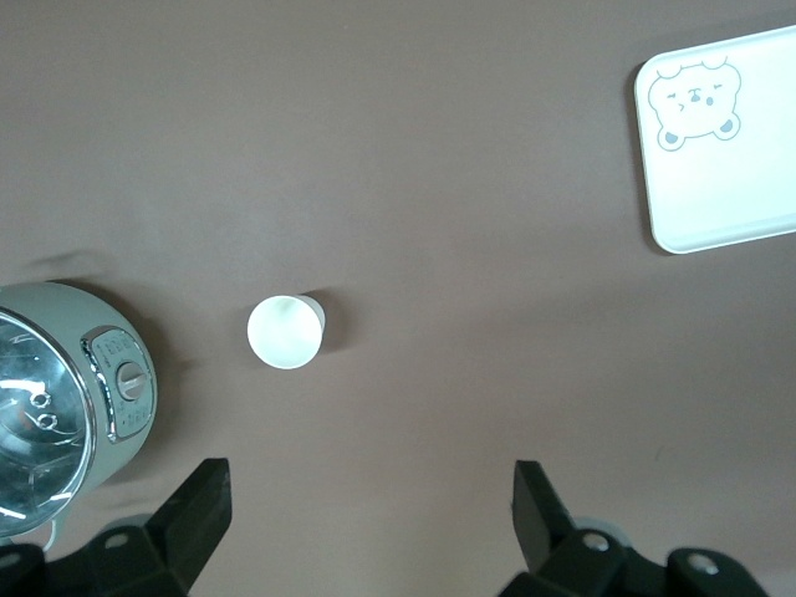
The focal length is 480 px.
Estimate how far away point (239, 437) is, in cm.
60.0
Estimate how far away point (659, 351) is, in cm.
57.9
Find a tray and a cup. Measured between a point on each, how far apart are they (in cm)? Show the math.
Tray: at (714, 102), depth ~ 53.6 cm
Cup: at (286, 323), depth ~ 52.1 cm
Offset in the image plane ~ 53.6 cm
Depth offset = 53.6 - 52.1 = 1.5 cm
Total distance = sqrt(offset in the image plane**2 + depth offset**2) = sqrt(53.6**2 + 1.5**2) = 53.6 cm
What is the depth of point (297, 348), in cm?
51.9
